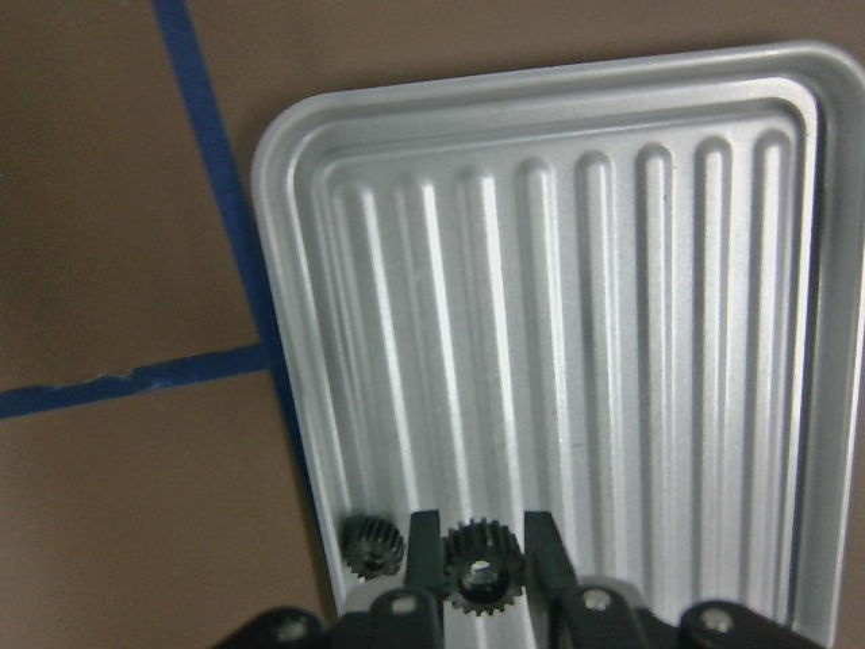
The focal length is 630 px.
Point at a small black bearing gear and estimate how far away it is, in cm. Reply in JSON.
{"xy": [484, 567], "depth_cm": 15.9}
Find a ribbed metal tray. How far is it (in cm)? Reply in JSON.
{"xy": [569, 287], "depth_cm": 22.3}
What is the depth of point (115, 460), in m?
0.235
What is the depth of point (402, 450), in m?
0.238
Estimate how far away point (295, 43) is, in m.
0.197
